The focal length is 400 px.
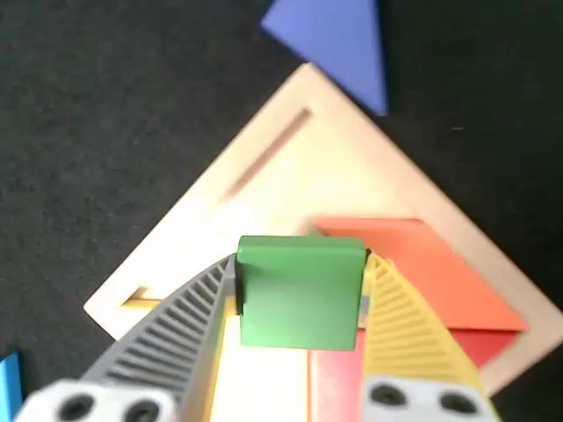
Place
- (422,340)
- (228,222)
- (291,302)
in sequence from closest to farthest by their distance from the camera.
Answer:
(422,340) < (291,302) < (228,222)

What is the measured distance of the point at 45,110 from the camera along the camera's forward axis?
14.3 centimetres

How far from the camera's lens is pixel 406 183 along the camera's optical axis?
0.420 ft

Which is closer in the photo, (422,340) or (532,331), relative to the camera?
(422,340)

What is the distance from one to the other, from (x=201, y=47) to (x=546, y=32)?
106 mm

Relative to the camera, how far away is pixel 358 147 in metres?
0.129

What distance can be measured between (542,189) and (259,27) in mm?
104

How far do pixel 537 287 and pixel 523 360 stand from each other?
0.025 m

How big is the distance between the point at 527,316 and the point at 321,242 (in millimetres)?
74

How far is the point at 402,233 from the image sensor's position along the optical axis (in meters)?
0.130

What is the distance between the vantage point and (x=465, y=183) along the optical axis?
129mm

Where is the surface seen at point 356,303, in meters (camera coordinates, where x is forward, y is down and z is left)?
(0.117, 0.029, -0.025)

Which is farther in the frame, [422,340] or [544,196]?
[544,196]

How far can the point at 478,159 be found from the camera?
0.128 metres

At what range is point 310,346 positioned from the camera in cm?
12.3

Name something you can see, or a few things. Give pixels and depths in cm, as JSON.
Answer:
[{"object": "green square", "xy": [299, 294], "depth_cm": 11.7}]

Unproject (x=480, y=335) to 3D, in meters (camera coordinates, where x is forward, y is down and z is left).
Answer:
(0.132, 0.043, -0.069)

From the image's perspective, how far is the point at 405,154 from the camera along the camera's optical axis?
5.12 inches
